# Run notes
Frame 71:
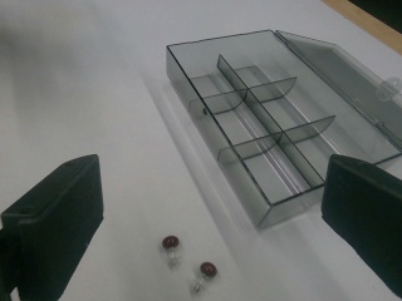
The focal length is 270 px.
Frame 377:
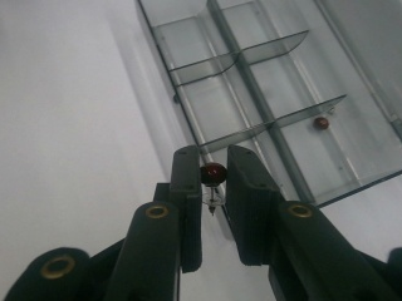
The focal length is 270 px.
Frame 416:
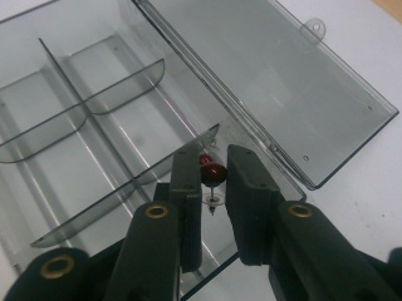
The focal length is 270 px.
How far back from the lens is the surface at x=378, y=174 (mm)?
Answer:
194mm
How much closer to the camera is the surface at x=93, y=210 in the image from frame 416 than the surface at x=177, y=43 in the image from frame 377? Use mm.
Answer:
87mm
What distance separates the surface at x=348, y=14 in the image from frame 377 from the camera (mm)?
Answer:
260mm
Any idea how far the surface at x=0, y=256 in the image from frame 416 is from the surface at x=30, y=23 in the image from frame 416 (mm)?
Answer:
140mm
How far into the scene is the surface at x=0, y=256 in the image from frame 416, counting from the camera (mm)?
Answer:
146mm
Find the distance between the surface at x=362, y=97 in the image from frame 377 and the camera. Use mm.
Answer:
192mm
